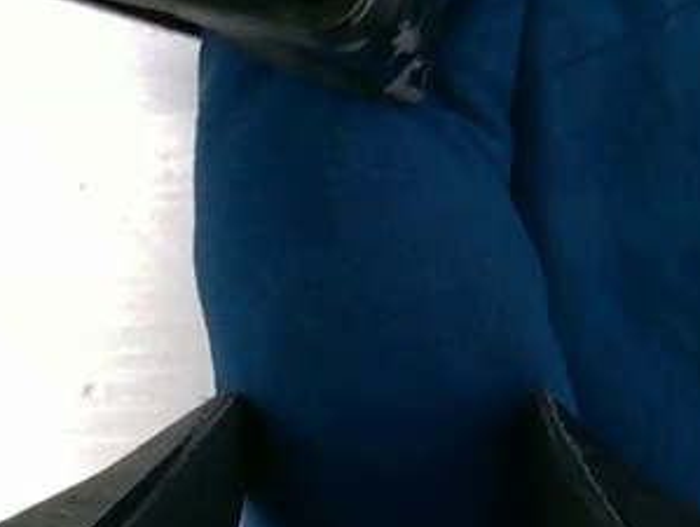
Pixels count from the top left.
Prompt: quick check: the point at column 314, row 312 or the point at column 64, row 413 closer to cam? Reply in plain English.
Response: That's the point at column 314, row 312.

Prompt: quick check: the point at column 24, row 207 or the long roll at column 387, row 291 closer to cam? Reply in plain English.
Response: That's the long roll at column 387, row 291.

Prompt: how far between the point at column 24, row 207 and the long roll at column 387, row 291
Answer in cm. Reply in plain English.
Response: Looks like 7.6 centimeters.

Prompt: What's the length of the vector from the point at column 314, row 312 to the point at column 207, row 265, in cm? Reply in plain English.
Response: I get 2.3 centimeters.

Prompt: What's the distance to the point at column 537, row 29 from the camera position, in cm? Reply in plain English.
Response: The depth is 17.5 centimeters.

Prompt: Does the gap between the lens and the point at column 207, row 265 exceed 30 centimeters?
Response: No.

